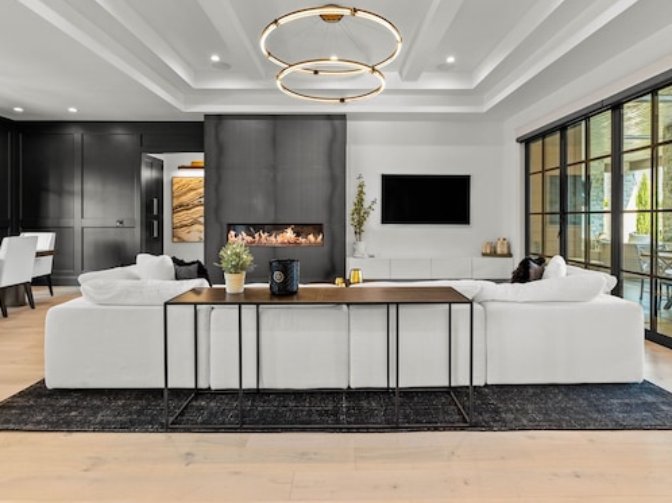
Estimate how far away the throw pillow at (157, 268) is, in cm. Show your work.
Edges: (135, 266), (174, 268)
True size ≈ 33.2 cm
Size in pixels = √((174 − 135)² + (268 − 266)²) = 39 px
Focal length ≈ 460 px
Distance = focal length × true size ÷ size in pixels = 460 × 33.2 ÷ 39 = 391.6 cm
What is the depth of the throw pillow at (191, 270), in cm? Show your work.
Edges: (171, 257), (210, 284)
True size ≈ 40.6 cm
Size in pixels = √((210 − 171)² + (284 − 257)²) = 47 px
Distance = focal length × true size ÷ size in pixels = 460 × 40.6 ÷ 47 = 397.4 cm
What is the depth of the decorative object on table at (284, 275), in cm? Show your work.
Edges: (284, 258), (284, 296)
True size ≈ 22.2 cm
Size in pixels = 296 − 258 = 38 px
Distance = focal length × true size ÷ size in pixels = 460 × 22.2 ÷ 38 = 268.7 cm
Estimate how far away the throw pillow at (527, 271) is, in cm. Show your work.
Edges: (513, 271), (543, 271)
True size ≈ 26.8 cm
Size in pixels = 543 − 513 = 30 px
Distance = focal length × true size ÷ size in pixels = 460 × 26.8 ÷ 30 = 410.9 cm
